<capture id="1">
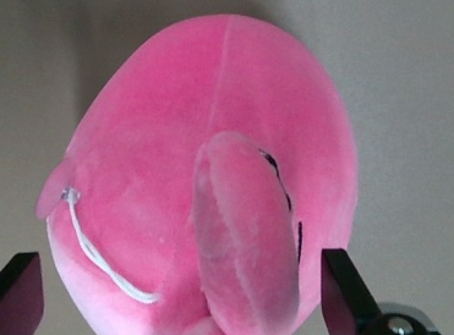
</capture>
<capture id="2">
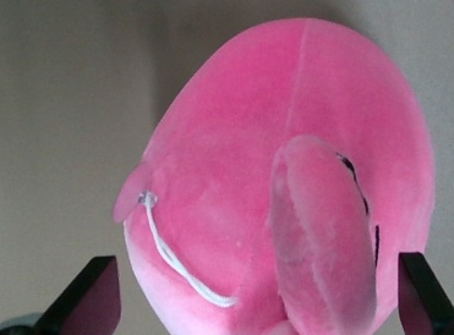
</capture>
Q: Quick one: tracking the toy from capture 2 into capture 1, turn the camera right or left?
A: Left.
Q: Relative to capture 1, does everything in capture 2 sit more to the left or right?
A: Right.
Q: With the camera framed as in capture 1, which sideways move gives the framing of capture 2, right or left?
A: Left.
